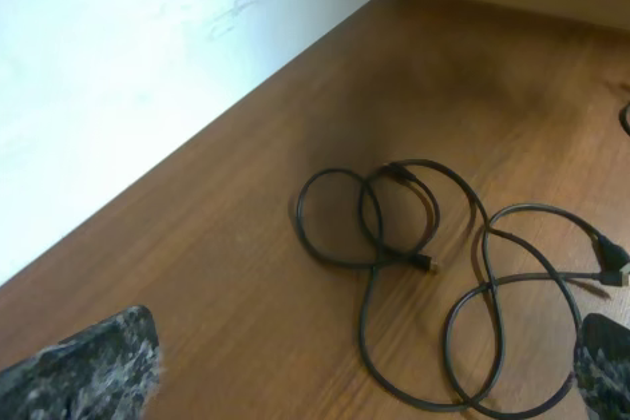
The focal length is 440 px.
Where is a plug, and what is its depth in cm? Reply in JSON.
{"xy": [615, 260], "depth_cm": 45.7}
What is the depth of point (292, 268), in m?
0.483
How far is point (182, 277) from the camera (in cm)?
48.2
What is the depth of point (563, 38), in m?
0.793
